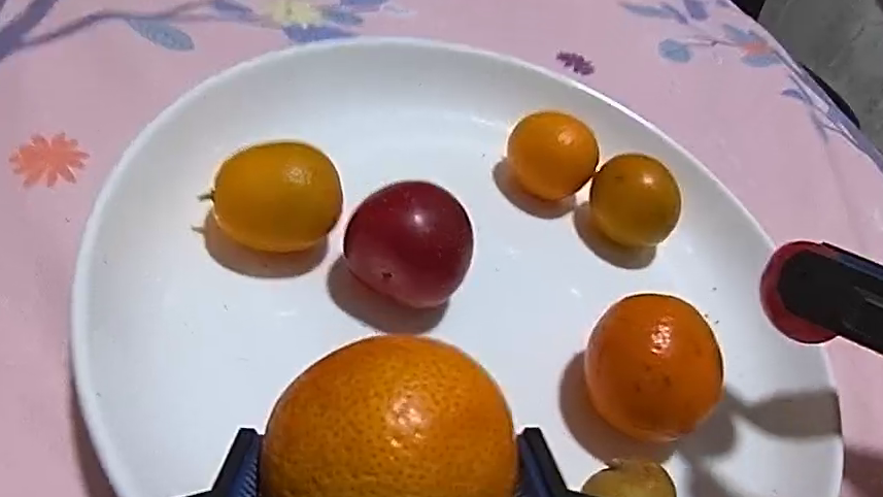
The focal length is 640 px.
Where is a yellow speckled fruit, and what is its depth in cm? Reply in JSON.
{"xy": [387, 459], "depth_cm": 9.4}
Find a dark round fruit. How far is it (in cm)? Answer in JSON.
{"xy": [410, 231], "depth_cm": 18.1}
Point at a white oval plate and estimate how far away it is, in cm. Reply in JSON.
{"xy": [193, 333], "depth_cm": 17.7}
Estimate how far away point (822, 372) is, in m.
0.192
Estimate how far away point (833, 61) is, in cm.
128.7
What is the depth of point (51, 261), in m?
0.193
